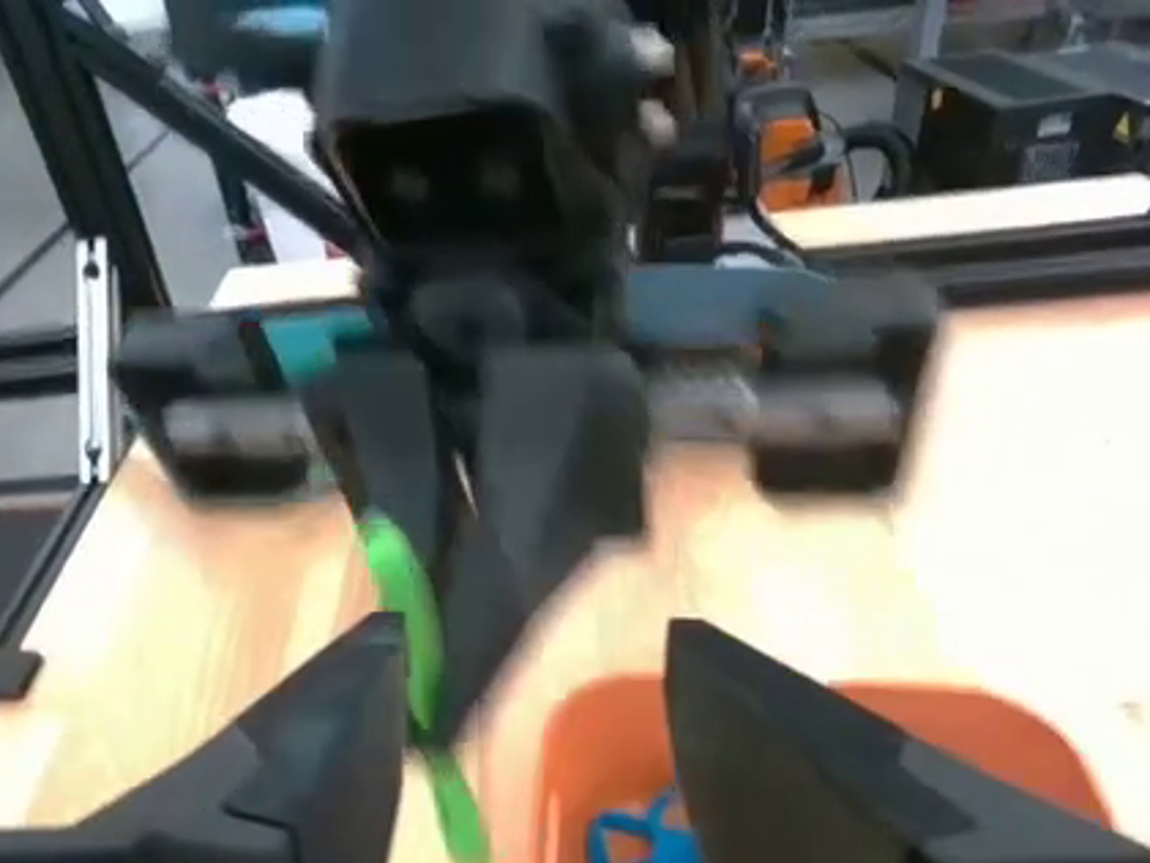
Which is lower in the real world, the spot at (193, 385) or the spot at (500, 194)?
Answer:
the spot at (193, 385)
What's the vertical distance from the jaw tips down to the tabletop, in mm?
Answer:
around 209 millimeters
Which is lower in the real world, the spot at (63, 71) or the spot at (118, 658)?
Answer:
the spot at (118, 658)
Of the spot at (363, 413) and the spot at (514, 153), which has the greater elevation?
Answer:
the spot at (514, 153)
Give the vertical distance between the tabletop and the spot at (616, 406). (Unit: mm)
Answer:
around 196 millimeters
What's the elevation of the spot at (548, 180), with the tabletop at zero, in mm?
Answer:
around 230 millimeters
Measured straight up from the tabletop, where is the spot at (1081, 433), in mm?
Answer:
around 0 millimeters
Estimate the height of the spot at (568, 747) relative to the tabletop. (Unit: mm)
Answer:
around 45 millimeters
